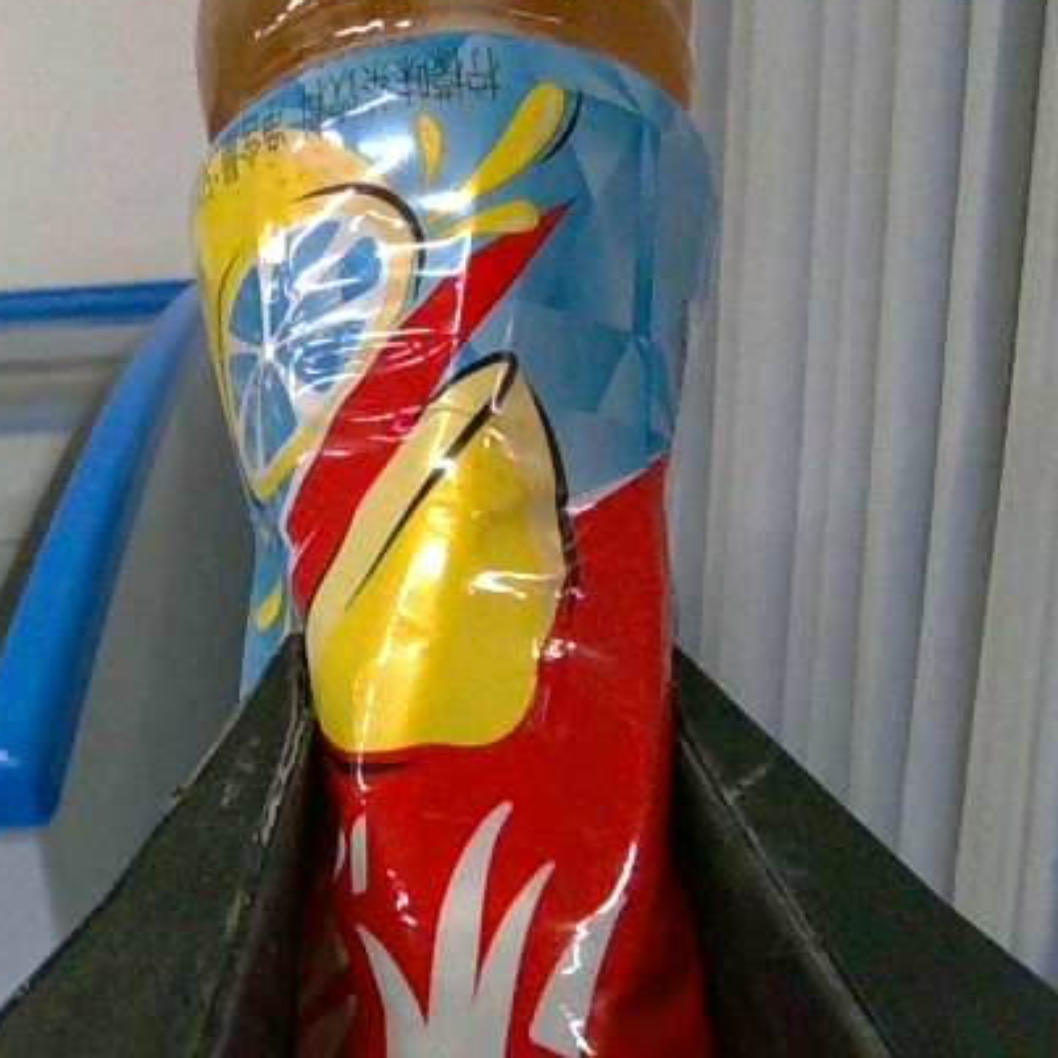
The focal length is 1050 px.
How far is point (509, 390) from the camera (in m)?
0.08
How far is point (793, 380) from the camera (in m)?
0.62
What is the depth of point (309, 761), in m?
0.08
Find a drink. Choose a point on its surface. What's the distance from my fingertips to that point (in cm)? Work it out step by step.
Where the fingertips would meet: at (469, 675), depth ≈ 10.0 cm
Drink: at (453, 203), depth ≈ 8.2 cm
Ahead = object depth - fingertip depth = 8.2 - 10.0 = -1.8 cm
Right of the fingertips ≈ -0.3 cm
Down from the fingertips ≈ -4.1 cm
Total distance = √(ahead² + right² + down²) = √((-1.8)² + (-0.3)² + (-4.1)²) = 4.5 cm
